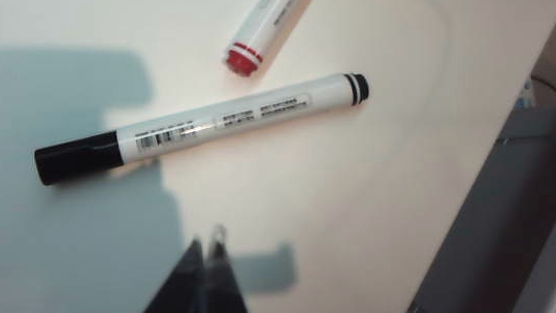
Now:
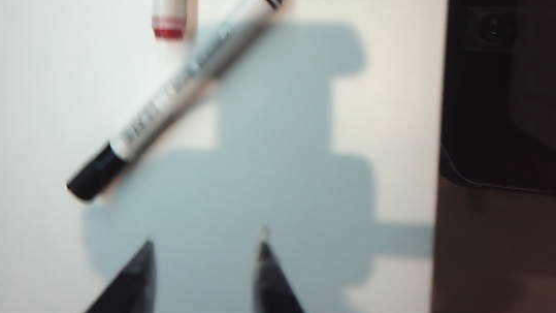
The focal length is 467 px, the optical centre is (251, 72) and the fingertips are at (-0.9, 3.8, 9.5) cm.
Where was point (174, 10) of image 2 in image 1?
[264, 49]
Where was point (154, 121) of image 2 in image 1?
[184, 139]
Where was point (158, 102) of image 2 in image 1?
[199, 125]
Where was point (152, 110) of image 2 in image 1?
[187, 127]
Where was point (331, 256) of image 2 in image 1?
out of view
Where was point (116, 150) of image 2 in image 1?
[121, 144]
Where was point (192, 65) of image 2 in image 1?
[255, 110]
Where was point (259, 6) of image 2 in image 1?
[344, 94]
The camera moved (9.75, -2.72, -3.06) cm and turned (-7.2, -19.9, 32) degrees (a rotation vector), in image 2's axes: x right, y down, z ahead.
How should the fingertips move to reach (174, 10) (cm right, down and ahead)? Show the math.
Same point in image 1: (264, 49)
Lens distortion: small
Corrected for the turn = (264, 49) rotated by (7.2, 19.9, -32) degrees = (394, -62)
Shift in x = 394 - 174 = 220 px
Pixels from centre = 394 - 251 = 143 px
Depth = (focal length · move right - pixels from centre · move ahead) / shift = (467 · 9.75 - 143 · (-3.06)) / 220 = (4553.25 - (-437.58)) / 220 = 4990.83 / 220 = 22.7 cm
Right of the camera = (x - centre x) · depth / focal length = (174 - 251) · 22.7 / 467 = -3.7 cm
Down from the camera = (y - centre y) · depth / focal length = (10 - 72) · 22.7 / 467 = -3.0 cm
From the fingertips = (right, down, depth) - fingertips = (-3.7, -3.0, 22.7) - (-0.9, 3.8, 9.5) = (-2.8, -6.8, 13.2) cm
Would closing now pinch that exact spot? no
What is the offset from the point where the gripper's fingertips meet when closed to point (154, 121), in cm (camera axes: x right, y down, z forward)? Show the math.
Same point in image 1: (184, 139)
Lens distortion: small
Corrected for the turn = (184, 139) rotated by (7.2, 19.9, -32) degrees = (370, 64)
Shift in x = 370 - 154 = 216 px
Pixels from centre = 370 - 251 = 119 px
Depth = (focal length · move right - pixels from centre · move ahead) / shift = (467 · 9.75 - 119 · (-3.06)) / 216 = (4553.25 - (-364.14)) / 216 = 4917.39 / 216 = 22.8 cm
Right of the camera = (x - centre x) · depth / focal length = (154 - 251) · 22.8 / 467 = -4.7 cm
Down from the camera = (y - centre y) · depth / focal length = (121 - 72) · 22.8 / 467 = 2.4 cm
From the fingertips = (right, down, depth) - fingertips = (-4.7, 2.4, 22.8) - (-0.9, 3.8, 9.5) = (-3.8, -1.4, 13.3) cm
Would closing now pinch that exact spot? no
